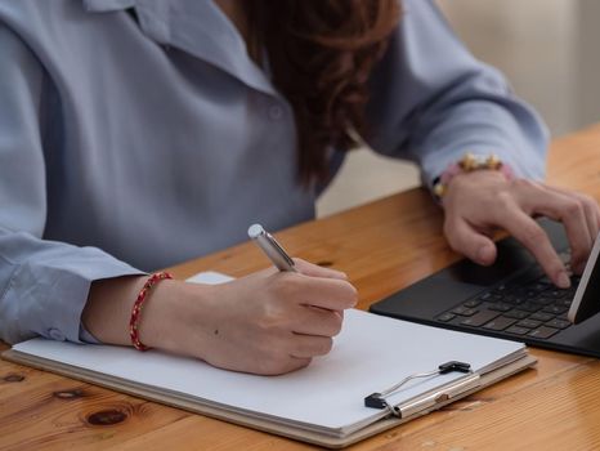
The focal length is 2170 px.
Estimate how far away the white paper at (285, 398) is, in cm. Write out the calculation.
Endpoints: (14, 347), (525, 350)
Physical span: about 30.6 cm
Span in the image = sqrt((525 - 14)^2 + (350 - 347)^2) = 511 px
Distance from the camera = focal length * physical span / span in the image = 2170 * 30.6 / 511 = 129.9 cm
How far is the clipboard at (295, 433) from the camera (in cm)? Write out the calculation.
Endpoints: (3, 356), (537, 360)
Physical span: about 31.1 cm
Span in the image = sqrt((537 - 3)^2 + (360 - 356)^2) = 534 px
Distance from the camera = focal length * physical span / span in the image = 2170 * 31.1 / 534 = 126.4 cm
